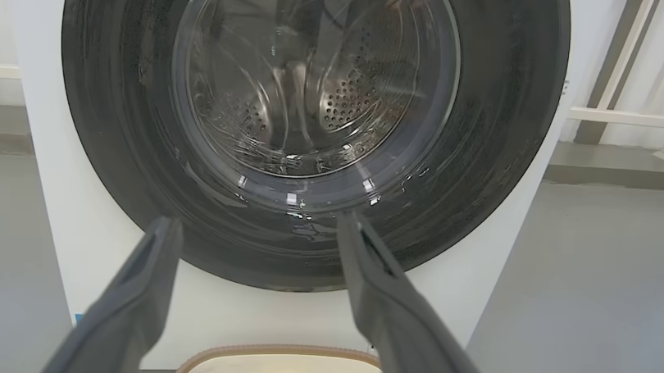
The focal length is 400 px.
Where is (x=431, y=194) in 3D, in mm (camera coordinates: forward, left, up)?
(460, -104, -8)

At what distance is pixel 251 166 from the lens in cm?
44.6

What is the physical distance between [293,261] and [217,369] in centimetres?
16.7

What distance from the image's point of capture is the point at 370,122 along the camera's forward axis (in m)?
0.464

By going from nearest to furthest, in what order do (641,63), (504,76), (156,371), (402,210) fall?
1. (504,76)
2. (402,210)
3. (156,371)
4. (641,63)

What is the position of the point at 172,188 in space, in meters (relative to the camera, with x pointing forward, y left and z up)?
(0.406, 0.165, -0.003)

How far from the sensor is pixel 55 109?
0.359 meters

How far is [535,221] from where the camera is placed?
1.127m

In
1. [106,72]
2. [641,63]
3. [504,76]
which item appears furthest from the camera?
[641,63]

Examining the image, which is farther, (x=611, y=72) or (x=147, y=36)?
(x=611, y=72)

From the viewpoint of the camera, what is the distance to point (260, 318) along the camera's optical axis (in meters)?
0.544

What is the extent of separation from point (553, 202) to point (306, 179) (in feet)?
3.254

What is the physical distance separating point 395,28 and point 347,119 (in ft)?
0.356

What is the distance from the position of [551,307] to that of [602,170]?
2.281 feet

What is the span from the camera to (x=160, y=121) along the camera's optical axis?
37.8 cm

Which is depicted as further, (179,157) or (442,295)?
(442,295)

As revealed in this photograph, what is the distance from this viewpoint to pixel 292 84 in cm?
42.6

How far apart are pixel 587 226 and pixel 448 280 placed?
0.750 metres

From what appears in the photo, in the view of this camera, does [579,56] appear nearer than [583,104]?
Yes

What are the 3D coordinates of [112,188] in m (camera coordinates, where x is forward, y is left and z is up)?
(0.383, 0.219, -0.003)

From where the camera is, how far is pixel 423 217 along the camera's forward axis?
466 mm

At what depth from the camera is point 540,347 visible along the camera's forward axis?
0.765 metres

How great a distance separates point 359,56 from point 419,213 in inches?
7.10
